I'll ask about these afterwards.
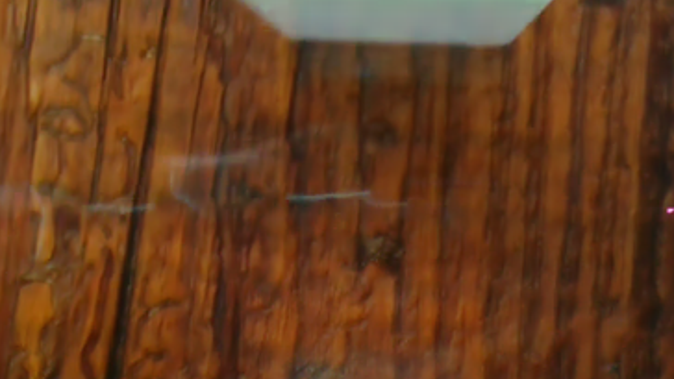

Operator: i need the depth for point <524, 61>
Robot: Point <524, 61> lies at roughly 43.0 cm from the camera.
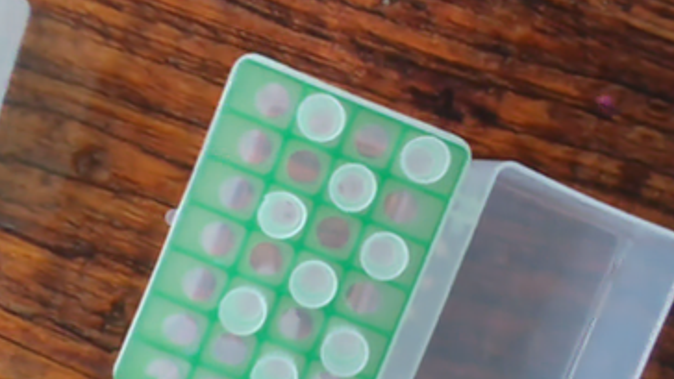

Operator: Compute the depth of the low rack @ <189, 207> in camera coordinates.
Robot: Along the camera's viewing axis, the low rack @ <189, 207> is 28.3 cm out.
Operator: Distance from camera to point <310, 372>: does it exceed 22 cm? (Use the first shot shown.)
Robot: Yes.
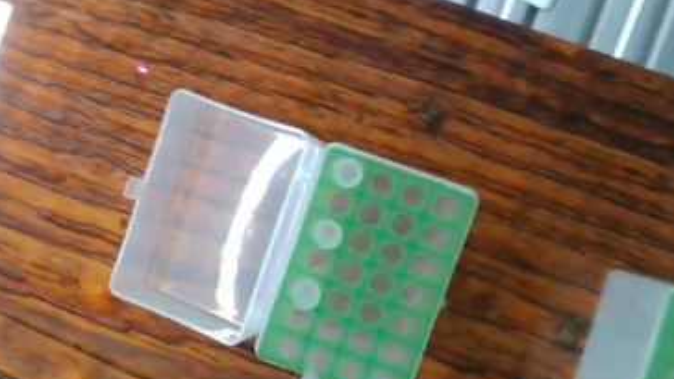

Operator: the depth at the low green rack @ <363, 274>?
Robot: Judging by eye, the low green rack @ <363, 274> is 44.4 cm from the camera.
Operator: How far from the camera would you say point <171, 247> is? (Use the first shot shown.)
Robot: The camera sees point <171, 247> at a depth of 44.6 cm.
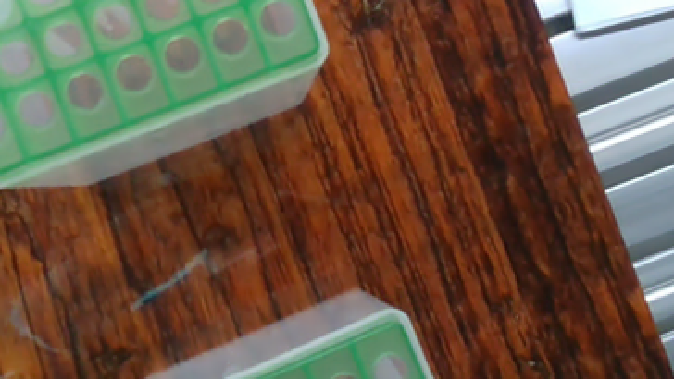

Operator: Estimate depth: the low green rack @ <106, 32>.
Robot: From the viewpoint of this photo, the low green rack @ <106, 32> is 27.1 cm away.
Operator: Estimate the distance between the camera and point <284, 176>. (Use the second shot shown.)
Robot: The distance between the lens and point <284, 176> is 27.9 cm.
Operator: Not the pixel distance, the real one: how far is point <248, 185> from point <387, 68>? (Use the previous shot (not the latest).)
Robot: Measured in 3D, the distance from point <248, 185> to point <387, 68> is 13.3 cm.
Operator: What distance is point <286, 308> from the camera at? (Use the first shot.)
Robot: The range from the camera to point <286, 308> is 44.1 cm.
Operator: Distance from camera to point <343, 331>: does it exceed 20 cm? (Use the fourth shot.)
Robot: Yes.
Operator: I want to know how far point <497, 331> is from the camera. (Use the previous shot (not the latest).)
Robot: From where the picture was taken, point <497, 331> is about 57.5 cm away.
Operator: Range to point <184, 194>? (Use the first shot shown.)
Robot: Measured from the camera, point <184, 194> is 44.6 cm away.
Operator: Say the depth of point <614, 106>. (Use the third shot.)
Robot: The distance from the camera to point <614, 106> is 56.9 cm.
